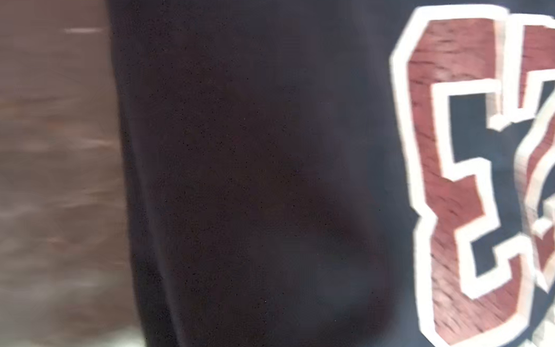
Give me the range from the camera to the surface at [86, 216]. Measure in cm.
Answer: Estimated at 11.0 centimetres.
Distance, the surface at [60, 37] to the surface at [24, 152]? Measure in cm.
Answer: Just about 2.9 centimetres.
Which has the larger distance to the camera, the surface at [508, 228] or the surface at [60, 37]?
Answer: I think the surface at [508, 228].
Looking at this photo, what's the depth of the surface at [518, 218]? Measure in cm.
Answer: Approximately 14.7 centimetres.
